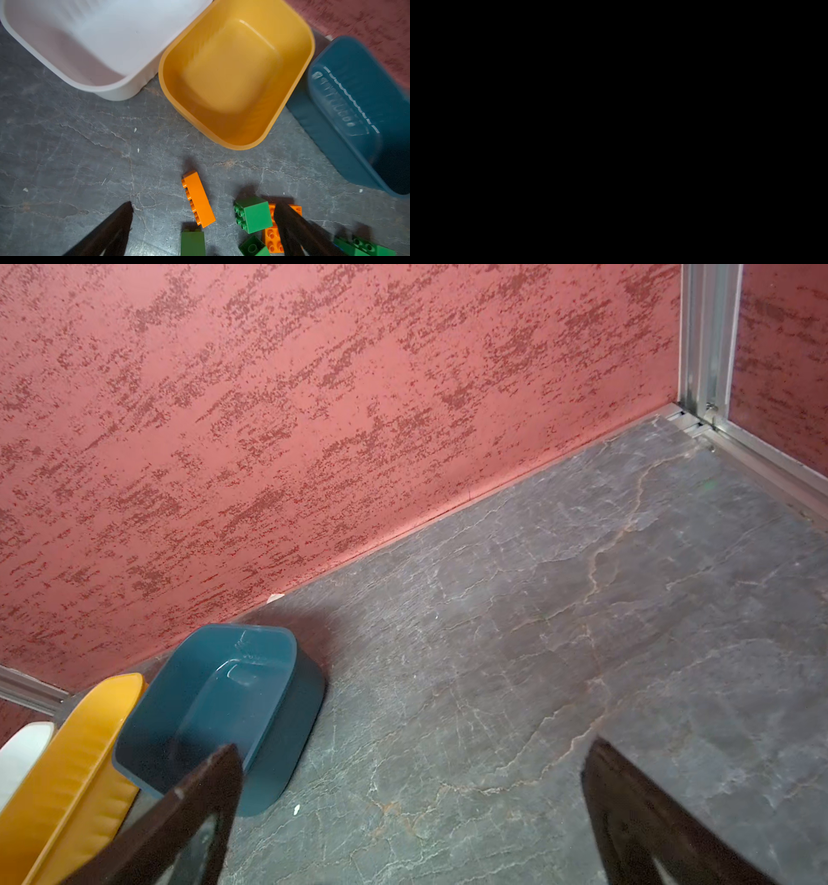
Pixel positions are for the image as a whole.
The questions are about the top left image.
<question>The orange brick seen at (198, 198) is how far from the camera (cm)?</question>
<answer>Maybe 19.3 centimetres.</answer>
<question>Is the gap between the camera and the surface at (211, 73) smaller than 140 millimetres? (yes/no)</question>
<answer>No.</answer>
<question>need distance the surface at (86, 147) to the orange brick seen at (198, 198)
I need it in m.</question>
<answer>Roughly 0.170 metres in a straight line.</answer>
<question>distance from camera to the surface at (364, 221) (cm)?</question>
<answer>26.9 centimetres.</answer>
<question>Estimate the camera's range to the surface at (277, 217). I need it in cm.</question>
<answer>I'd say 9.2 centimetres.</answer>
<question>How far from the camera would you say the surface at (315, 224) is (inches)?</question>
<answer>9.8 inches from the camera.</answer>
